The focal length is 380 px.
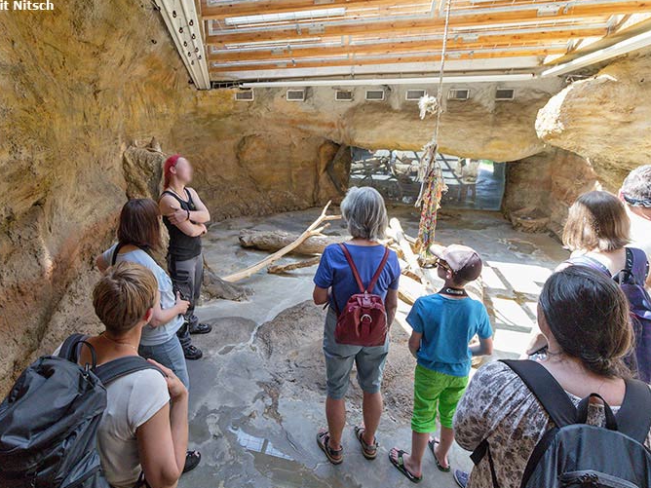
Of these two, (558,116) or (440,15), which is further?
(558,116)

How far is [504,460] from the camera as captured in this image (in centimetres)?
111

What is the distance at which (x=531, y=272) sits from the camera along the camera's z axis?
287 inches

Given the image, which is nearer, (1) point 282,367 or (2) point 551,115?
(1) point 282,367

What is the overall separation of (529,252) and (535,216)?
7.38ft

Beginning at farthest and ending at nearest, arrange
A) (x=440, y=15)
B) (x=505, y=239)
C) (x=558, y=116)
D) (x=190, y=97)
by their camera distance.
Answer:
(x=505, y=239) > (x=190, y=97) > (x=558, y=116) > (x=440, y=15)

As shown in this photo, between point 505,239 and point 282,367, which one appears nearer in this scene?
point 282,367

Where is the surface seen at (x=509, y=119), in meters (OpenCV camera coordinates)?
(4.06, -2.77, 8.53)

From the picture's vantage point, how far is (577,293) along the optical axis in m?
1.04

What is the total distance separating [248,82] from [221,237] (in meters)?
3.45

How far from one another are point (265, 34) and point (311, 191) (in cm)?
729

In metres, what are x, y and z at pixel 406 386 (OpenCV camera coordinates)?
(0.64, 1.12, 3.01)

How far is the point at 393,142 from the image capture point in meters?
9.38

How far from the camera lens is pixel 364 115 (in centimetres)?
941

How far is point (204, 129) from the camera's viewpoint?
9644mm

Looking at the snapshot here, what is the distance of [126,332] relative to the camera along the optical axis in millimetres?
1199

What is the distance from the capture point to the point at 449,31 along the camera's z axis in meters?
5.12

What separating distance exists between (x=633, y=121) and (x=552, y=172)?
5.08m

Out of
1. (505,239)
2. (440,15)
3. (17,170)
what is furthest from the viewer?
(505,239)

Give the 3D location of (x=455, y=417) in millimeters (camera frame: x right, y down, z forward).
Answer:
(413, 553, 1224)

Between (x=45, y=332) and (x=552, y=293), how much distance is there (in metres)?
2.82

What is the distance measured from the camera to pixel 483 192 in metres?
14.7

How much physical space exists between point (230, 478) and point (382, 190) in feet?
40.5
